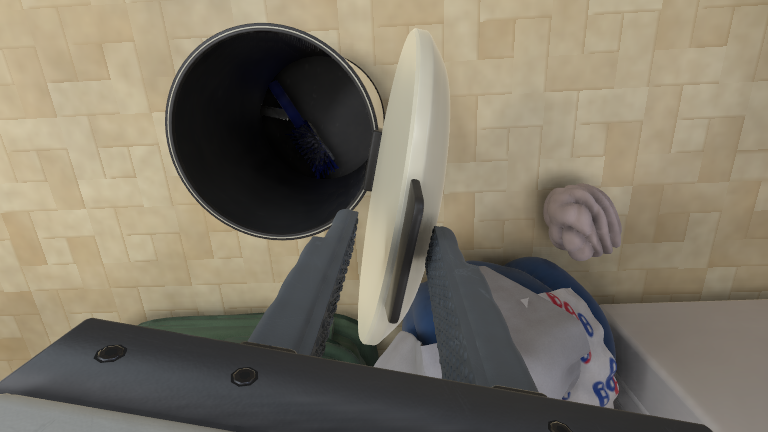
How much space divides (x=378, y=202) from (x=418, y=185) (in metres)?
0.135

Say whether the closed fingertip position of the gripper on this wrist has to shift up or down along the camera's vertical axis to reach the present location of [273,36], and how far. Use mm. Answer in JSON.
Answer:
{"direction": "up", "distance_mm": 226}

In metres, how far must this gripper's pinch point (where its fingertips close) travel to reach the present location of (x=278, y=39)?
0.378

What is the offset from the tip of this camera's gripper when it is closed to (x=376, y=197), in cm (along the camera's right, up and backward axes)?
(-1.2, 3.0, -14.5)

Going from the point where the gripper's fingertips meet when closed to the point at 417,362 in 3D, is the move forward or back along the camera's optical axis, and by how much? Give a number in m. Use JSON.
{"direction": "forward", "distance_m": 0.362}

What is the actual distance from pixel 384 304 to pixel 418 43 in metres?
0.158

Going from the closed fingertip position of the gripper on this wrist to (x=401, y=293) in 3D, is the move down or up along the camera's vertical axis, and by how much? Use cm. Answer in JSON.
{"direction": "down", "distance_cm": 2.6}

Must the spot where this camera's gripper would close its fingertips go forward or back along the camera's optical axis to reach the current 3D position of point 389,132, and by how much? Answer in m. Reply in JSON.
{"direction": "forward", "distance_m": 0.114}

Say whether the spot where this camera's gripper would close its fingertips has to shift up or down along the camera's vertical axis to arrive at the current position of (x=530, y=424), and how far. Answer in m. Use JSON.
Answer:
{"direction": "down", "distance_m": 0.026}

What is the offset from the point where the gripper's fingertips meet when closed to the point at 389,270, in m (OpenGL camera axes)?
(-0.002, -0.018, 0.002)

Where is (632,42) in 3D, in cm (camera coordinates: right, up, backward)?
(46.7, 32.6, -70.6)

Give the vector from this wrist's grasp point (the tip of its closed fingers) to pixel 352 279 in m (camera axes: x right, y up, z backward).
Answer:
(-0.078, -0.136, -0.668)

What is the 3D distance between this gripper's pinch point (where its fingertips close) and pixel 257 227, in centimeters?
32.4

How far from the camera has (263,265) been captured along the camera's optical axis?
0.869 metres

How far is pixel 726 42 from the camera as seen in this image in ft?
2.307

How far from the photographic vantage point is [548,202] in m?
0.761

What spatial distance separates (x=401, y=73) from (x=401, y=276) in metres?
0.182

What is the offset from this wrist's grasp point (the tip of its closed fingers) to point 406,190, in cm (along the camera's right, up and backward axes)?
(0.7, 2.6, 1.3)

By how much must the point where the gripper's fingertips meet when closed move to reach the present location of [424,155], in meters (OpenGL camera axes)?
(0.016, 0.044, 0.012)

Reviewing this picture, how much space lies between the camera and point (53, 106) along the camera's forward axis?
765mm
